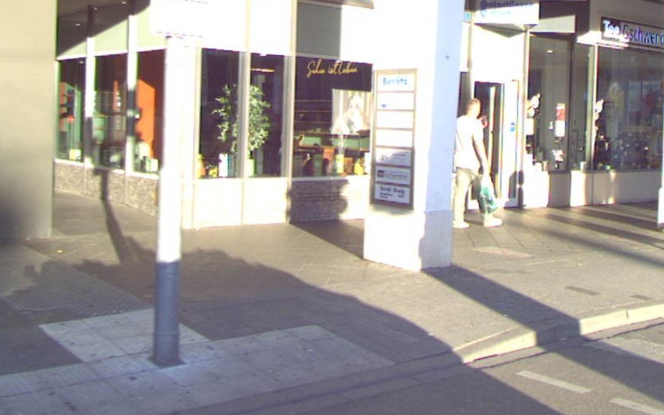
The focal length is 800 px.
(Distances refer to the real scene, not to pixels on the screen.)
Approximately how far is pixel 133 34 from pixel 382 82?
4.65 meters

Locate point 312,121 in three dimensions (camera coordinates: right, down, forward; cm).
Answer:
(-47, -195, 1878)

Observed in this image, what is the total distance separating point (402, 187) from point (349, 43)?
13.8ft

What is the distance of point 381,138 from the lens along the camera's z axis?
27.2ft

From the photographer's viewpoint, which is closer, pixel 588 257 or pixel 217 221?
pixel 588 257

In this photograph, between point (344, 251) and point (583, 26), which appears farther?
point (583, 26)

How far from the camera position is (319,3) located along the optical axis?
11260mm

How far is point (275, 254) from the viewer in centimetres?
829

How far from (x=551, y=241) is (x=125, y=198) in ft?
19.5

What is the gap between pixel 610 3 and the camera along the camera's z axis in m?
15.8

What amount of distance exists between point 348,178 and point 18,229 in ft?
15.8

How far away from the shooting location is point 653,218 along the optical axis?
13.4 metres

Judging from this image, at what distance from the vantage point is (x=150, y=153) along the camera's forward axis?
12.5 meters

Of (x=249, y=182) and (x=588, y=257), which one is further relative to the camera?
(x=249, y=182)

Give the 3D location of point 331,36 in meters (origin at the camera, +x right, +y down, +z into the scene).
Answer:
(-0.02, -2.39, 11.48)

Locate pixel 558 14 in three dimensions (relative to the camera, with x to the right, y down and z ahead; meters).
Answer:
(4.01, -3.31, 14.16)

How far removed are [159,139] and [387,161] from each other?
18.7 ft

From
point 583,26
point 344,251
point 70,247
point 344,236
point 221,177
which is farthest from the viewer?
point 583,26

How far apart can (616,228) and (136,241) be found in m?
6.84

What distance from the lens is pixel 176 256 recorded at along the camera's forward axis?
8.05 metres

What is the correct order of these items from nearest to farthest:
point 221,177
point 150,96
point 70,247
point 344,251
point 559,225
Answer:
point 70,247, point 344,251, point 221,177, point 559,225, point 150,96

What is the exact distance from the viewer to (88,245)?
8.50 meters

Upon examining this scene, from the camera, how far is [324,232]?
10125mm
